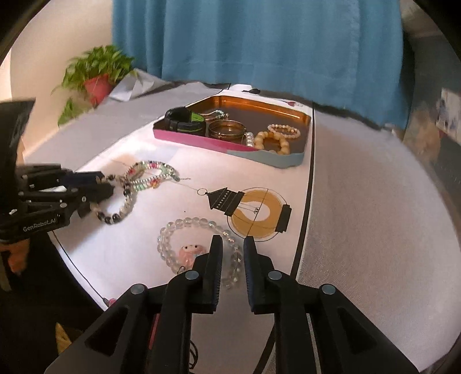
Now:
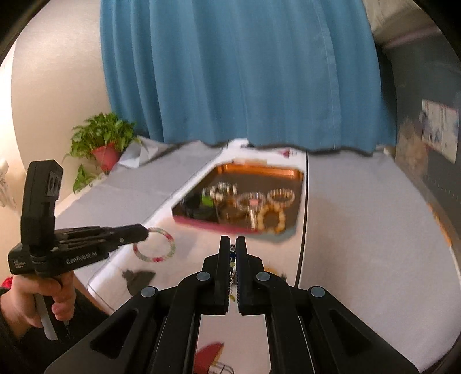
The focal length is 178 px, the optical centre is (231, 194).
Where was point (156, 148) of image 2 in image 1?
[152, 83]
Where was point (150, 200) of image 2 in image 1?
[133, 122]
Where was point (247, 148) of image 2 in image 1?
[249, 93]
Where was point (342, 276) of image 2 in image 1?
[361, 223]
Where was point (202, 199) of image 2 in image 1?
[191, 116]
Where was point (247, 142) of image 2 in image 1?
[250, 87]
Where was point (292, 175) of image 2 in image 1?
[298, 117]
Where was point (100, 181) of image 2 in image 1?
[87, 114]
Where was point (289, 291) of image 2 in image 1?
on the gripper
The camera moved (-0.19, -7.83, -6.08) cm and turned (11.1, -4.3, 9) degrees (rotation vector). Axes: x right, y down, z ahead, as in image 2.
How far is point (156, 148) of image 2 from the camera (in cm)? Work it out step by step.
Match in image 1: (152, 83)
Lens distortion: too large to triangulate
Estimated depth ≈ 73.3 cm
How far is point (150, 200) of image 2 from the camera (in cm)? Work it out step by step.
Match in image 1: (133, 122)
Lens distortion: too large to triangulate
Estimated depth ≈ 44.2 cm
